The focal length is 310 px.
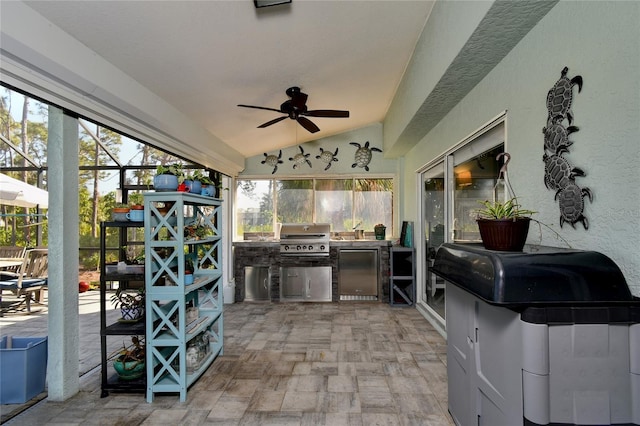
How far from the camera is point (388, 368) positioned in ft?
8.79

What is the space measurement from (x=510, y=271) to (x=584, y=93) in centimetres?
90

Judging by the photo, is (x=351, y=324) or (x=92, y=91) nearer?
(x=92, y=91)

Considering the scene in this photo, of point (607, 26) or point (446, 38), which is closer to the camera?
point (607, 26)

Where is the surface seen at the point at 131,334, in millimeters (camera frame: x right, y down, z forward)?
(-1356, 874, 2264)

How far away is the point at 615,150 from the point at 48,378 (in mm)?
3492

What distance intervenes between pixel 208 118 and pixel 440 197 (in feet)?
9.28

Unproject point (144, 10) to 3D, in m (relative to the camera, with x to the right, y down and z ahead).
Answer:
(-1.00, -1.15, 1.79)

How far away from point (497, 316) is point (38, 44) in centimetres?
258

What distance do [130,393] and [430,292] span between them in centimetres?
341

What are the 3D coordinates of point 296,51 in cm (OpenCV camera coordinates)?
(-19, -131, 256)

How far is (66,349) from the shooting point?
2.22 m

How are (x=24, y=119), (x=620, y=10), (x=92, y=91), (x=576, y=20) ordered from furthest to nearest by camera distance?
(x=24, y=119) > (x=92, y=91) > (x=576, y=20) > (x=620, y=10)

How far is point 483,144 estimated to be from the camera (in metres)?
2.54

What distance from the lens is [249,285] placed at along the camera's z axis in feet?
16.6

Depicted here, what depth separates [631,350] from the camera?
3.45 feet

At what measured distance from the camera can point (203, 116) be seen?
3.51 m

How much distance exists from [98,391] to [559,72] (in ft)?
11.7

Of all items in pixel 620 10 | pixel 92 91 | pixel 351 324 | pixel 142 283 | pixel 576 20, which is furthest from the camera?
pixel 351 324

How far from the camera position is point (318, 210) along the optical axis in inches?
217

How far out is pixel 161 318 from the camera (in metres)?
2.27

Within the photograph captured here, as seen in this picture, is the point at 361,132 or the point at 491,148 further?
the point at 361,132

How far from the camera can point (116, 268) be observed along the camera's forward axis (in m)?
2.34
